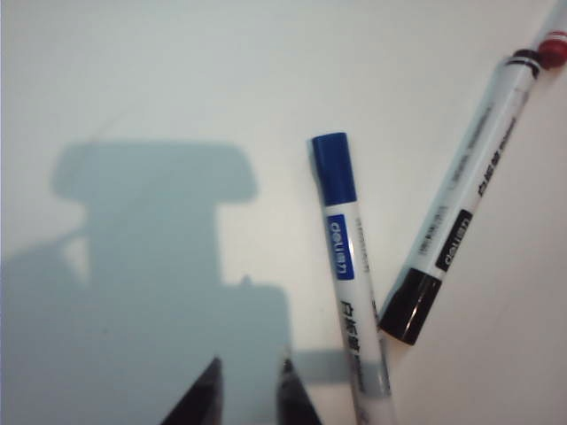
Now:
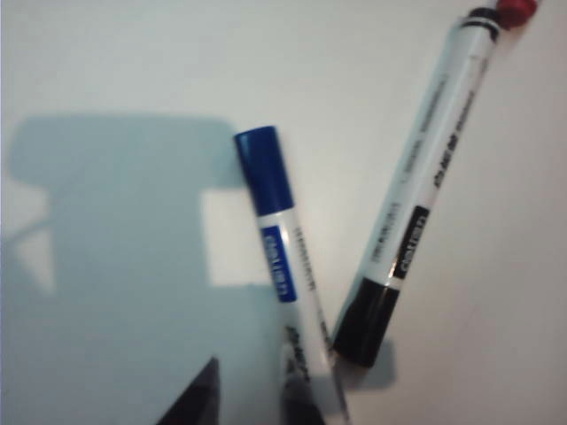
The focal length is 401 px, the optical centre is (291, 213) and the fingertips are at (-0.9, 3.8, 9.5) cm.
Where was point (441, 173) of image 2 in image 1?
[484, 184]
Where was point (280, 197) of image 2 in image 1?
[346, 191]
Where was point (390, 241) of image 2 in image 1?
[436, 238]
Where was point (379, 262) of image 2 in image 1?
[426, 255]
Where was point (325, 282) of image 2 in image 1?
[377, 268]
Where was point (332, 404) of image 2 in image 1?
[377, 373]
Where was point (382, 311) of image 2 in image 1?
[425, 297]
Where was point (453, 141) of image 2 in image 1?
[496, 157]
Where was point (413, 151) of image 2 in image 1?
[460, 164]
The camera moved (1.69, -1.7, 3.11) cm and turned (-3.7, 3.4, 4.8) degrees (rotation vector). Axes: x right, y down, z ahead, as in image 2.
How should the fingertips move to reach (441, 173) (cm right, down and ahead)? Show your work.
Same point in image 1: (484, 184)
Lens distortion: small
Without the rotation = (484, 184) rotated by (3.7, -3.4, -4.8) degrees = (453, 144)
Disparity in y = 144 - 173 = -29 px
Pixels from centre = 144 - 213 = -69 px
Depth = (focal length · move down - pixels from centre · move ahead) / disparity = (401 · (-1.7) - (-69) · 3.11) / (-29) = (-681.7 - (-214.59)) / (-29) = -467.11 / (-29) = 16.1 cm
Right of the camera = (x - centre x) · depth / focal length = (441 - 291) · 16.1 / 401 = 6.0 cm
Down from the camera = (y - centre y) · depth / focal length = (173 - 213) · 16.1 / 401 = -1.6 cm
From the fingertips = (right, down, depth) - fingertips = (6.0, -1.6, 16.1) - (-0.9, 3.8, 9.5) = (6.9, -5.4, 6.6) cm
If I closed now, would that point be between the fingertips? no
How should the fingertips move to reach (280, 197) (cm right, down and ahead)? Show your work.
Same point in image 1: (346, 191)
Lens distortion: small
Without the rotation = (346, 191) rotated by (3.7, -3.4, -4.8) degrees = (319, 162)
Disparity in x = 319 - 280 = 39 px
Pixels from centre = 319 - 291 = 28 px
Depth = (focal length · move right - pixels from centre · move ahead) / disparity = (401 · 1.69 - 28 · 3.11) / 39 = (677.69 - 87.08) / 39 = 590.61 / 39 = 15.1 cm
Right of the camera = (x - centre x) · depth / focal length = (280 - 291) · 15.1 / 401 = -0.4 cm
Down from the camera = (y - centre y) · depth / focal length = (197 - 213) · 15.1 / 401 = -0.6 cm
From the fingertips = (right, down, depth) - fingertips = (-0.4, -0.6, 15.1) - (-0.9, 3.8, 9.5) = (0.5, -4.4, 5.6) cm
If I closed now, would that point be between the fingertips? no
